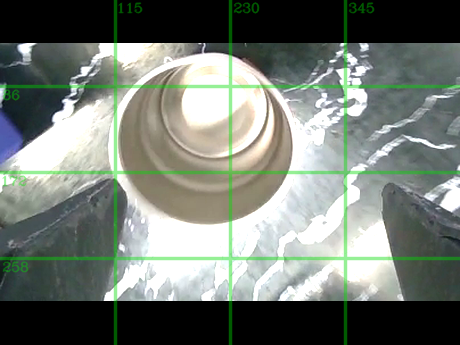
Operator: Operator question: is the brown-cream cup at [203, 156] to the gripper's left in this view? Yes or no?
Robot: yes
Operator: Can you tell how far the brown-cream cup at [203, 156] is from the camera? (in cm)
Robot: 25.0 centimeters
